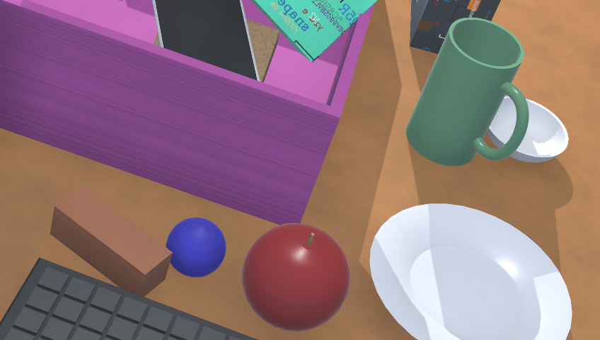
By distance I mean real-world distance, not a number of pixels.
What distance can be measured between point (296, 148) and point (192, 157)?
8.3 centimetres

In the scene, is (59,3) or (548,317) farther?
(59,3)

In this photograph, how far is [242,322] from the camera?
820 mm

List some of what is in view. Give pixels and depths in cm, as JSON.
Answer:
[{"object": "mug", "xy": [468, 95], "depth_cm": 94.6}, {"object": "ball", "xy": [196, 247], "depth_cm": 80.8}]

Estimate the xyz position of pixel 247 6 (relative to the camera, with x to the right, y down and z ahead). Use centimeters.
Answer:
(-4.9, -15.3, 108.5)

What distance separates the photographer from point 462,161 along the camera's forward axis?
1.002 metres

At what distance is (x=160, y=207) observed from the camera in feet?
2.882

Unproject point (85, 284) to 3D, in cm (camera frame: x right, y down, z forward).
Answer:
(-14.5, 7.8, 78.6)

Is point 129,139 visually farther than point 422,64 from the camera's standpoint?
No

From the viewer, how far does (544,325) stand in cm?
87.9

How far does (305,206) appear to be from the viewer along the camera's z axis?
0.879 m

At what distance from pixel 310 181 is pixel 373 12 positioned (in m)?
0.326

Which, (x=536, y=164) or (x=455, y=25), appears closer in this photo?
(x=455, y=25)

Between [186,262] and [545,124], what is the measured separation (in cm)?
40.4

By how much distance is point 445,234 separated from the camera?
36.46 inches

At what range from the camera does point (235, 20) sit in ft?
3.084

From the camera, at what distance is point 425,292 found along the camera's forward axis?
88.1cm

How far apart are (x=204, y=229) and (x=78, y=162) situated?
5.32 inches
